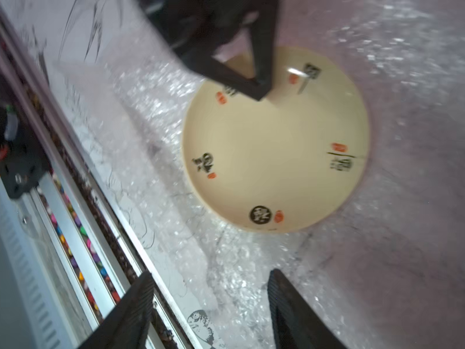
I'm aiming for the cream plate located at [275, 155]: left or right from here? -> Right
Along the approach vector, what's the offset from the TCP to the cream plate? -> 108 millimeters
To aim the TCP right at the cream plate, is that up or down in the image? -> Up
